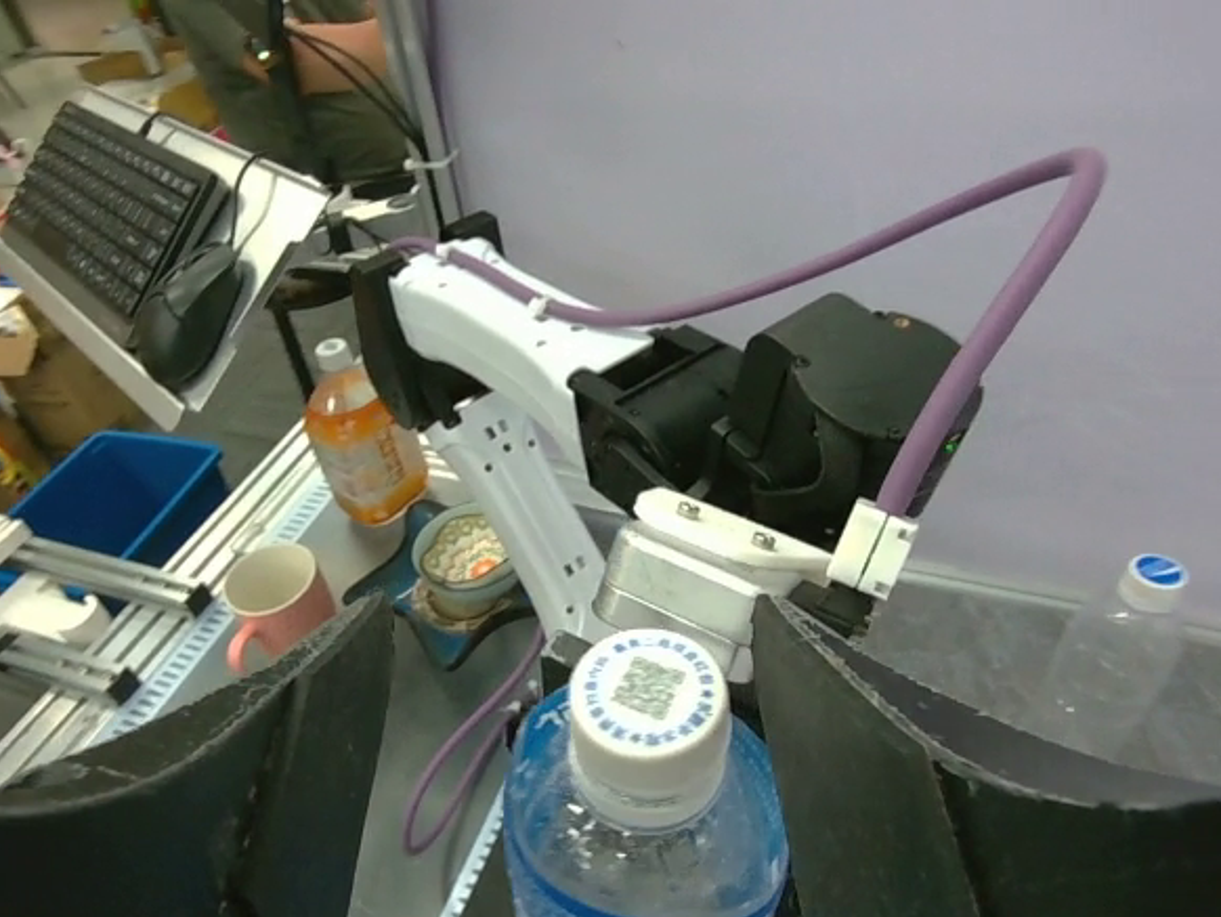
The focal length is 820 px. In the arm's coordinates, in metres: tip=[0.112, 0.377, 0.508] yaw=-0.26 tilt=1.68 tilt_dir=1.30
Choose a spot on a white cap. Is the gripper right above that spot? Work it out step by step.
White cap: pixel (647, 720)
Going straight down, the gripper lands at: (578, 655)
Error right in the image ≈ 0.012 m
Error up in the image ≈ -0.015 m
Image right, in the arm's axes = (cos(yaw), sin(yaw)) = (cos(-0.26), sin(-0.26)) = (0.966, -0.257)
Image up, in the arm's axes = (-sin(yaw), cos(yaw)) = (0.257, 0.966)
Move = error right × image right + error up × image up = 0.012 × (0.966, -0.257) + (-0.015) × (0.257, 0.966) = (0.008, -0.018) m
New position = tip + move = (0.112, 0.377) + (0.008, -0.018) = (0.120, 0.359) m
Length of the move = √(0.008² + (-0.018)²) = 0.01970 m
Lined up (within 0.02 m)? 0.01970 < 0.02, so yes
